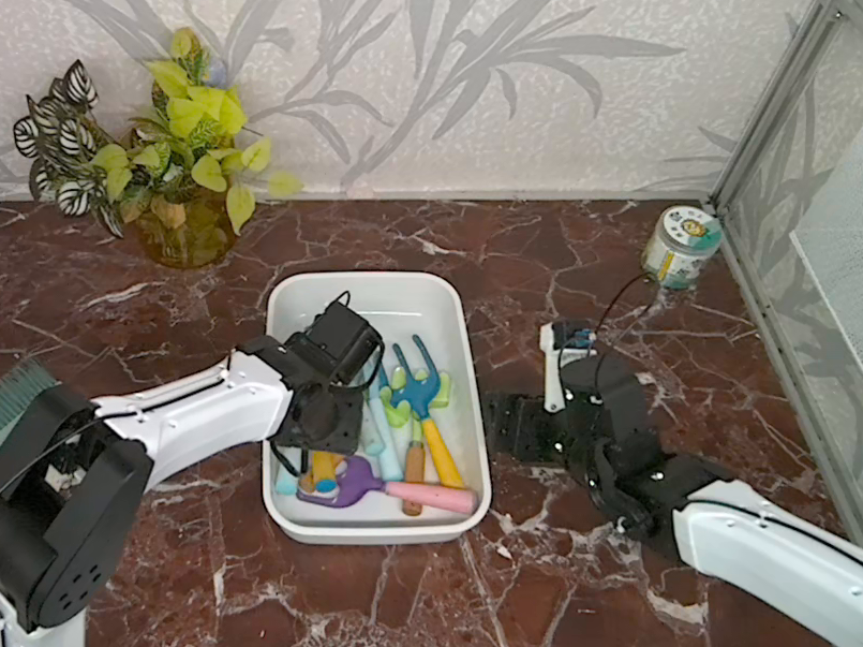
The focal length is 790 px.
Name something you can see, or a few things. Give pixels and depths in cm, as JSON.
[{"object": "green rake wooden handle", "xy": [400, 409], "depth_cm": 97.1}, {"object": "potted plant amber vase", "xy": [177, 184], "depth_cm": 101.5}]
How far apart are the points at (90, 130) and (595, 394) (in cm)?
66.8
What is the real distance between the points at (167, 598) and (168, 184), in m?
0.496
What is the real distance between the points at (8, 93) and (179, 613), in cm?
73.2
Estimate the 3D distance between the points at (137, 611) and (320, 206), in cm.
63.3
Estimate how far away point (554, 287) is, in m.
1.124
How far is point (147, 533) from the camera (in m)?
0.895
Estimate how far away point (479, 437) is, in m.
0.892
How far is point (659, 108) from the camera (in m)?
1.158
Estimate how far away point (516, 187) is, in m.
1.269
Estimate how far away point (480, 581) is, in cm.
86.2
